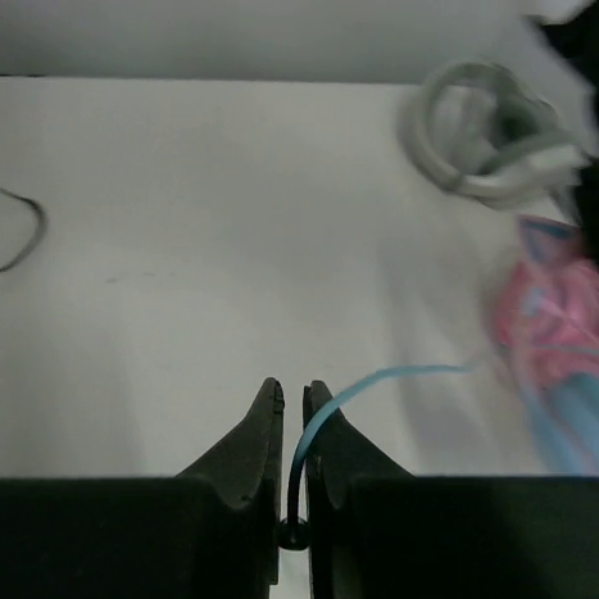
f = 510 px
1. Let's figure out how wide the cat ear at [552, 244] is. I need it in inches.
1.6 inches
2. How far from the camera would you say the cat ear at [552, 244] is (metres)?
0.351 metres
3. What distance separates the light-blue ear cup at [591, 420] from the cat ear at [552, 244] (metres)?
0.121 metres
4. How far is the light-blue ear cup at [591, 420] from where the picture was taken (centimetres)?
31.9 centimetres
